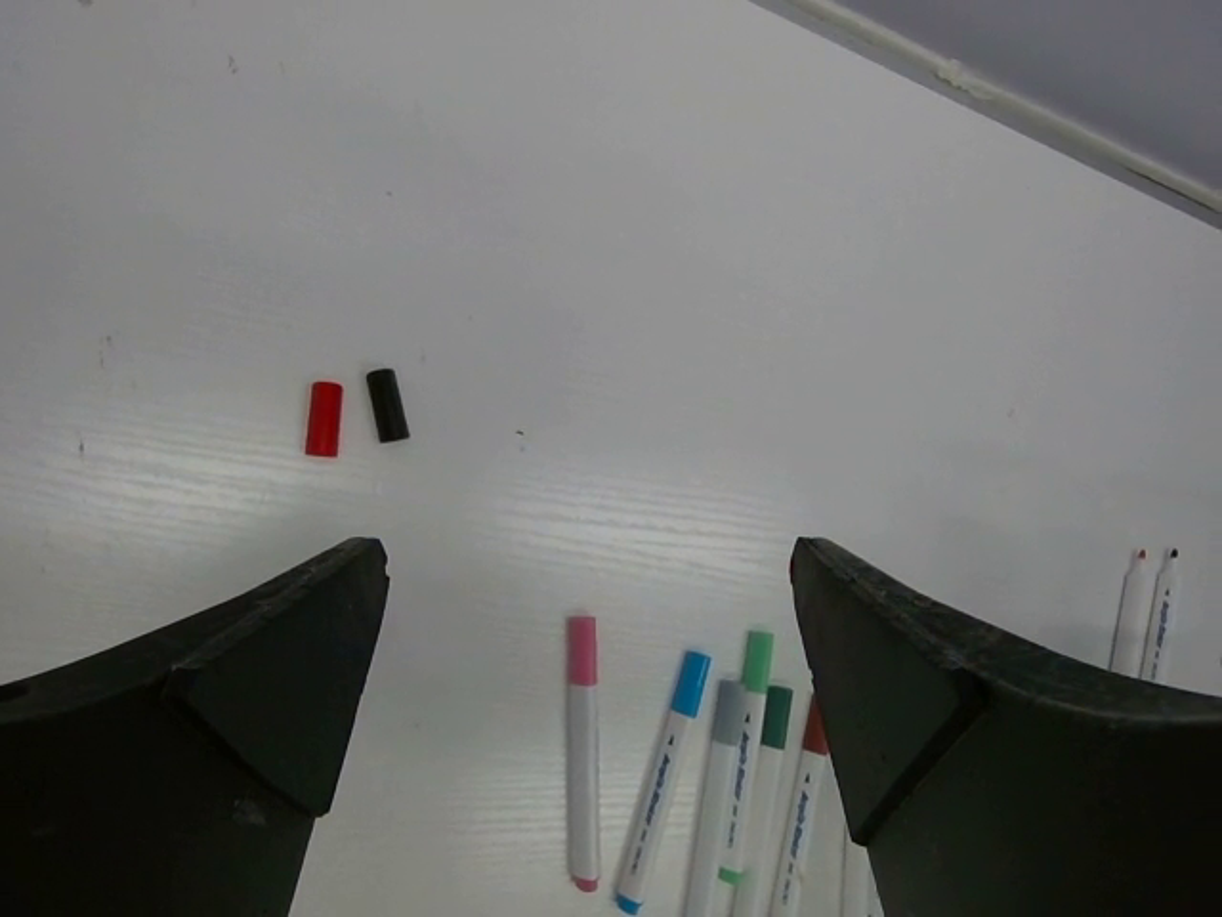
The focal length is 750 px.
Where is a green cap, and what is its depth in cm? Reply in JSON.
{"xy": [774, 736], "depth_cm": 37.9}
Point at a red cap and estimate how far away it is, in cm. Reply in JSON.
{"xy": [583, 631], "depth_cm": 34.3}
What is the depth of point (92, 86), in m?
0.285
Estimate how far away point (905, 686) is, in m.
0.094
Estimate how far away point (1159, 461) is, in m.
0.525
